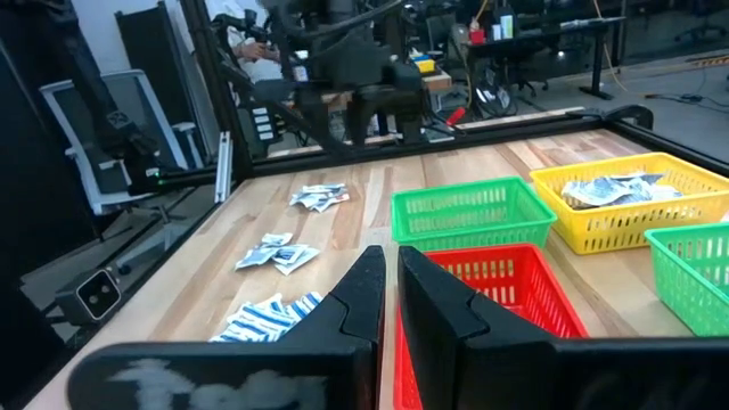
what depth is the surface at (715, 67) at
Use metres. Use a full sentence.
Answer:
Relative to the camera, the surface at (715, 67) sits at a depth of 4.310m.
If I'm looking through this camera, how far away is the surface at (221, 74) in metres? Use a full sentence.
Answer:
Seen from the camera, the surface at (221, 74) lies at a depth of 0.697m.
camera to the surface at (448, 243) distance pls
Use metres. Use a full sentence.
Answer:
The surface at (448, 243) lies at roughly 0.341m from the camera.
